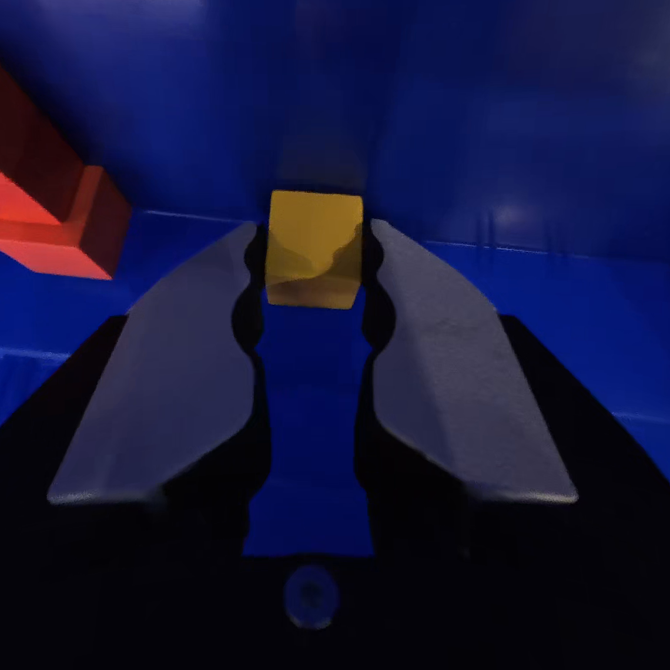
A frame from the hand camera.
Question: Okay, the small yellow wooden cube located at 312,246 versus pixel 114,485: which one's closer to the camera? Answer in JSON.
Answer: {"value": "pixel 114,485"}

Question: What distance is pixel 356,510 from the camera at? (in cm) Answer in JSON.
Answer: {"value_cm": 13.8}

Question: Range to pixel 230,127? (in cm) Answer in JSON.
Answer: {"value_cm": 10.2}

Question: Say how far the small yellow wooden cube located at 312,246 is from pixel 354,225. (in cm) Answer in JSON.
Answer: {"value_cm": 1.3}

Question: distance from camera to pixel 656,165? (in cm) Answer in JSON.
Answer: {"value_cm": 10.4}

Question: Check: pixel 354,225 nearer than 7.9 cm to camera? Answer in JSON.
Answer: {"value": false}

